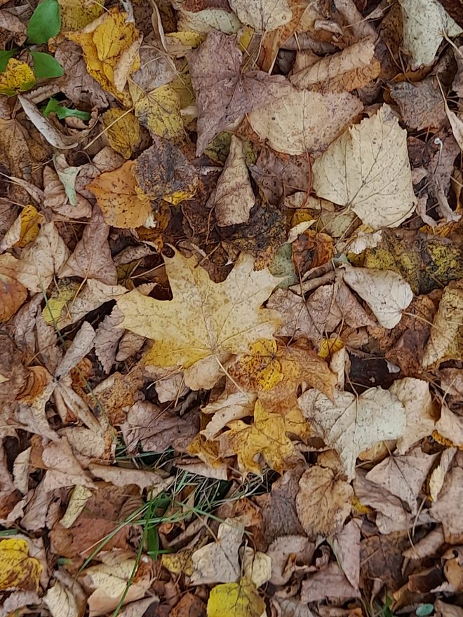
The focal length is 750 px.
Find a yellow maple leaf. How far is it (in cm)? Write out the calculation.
Location: (202, 313)
Edges: (123, 327), (278, 282)
Span in the image = √((278 - 123)² + (327 - 282)²) = 161 px
Physical span ≈ 12.2 cm
Depth = focal length × physical span / span in the image = 750 × 12.2 / 161 = 56.8 cm
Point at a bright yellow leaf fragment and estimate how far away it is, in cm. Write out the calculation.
Location: (110, 50)
Edges: (103, 15), (124, 104)
Span in the image = √((124 - 103)² + (104 - 15)²) = 91 px
Physical span ≈ 6.6 cm
Depth = focal length × physical span / span in the image = 750 × 6.6 / 91 = 54.4 cm
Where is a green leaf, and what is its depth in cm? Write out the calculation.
Location: (63, 111)
Edges: (45, 107), (89, 116)
Span in the image = √((89 - 45)² + (116 - 107)²) = 45 px
Physical span ≈ 3.4 cm
Depth = focal length × physical span / span in the image = 750 × 3.4 / 45 = 56.7 cm
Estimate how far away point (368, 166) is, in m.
0.560
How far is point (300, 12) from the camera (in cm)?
54.8
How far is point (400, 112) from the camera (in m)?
0.574
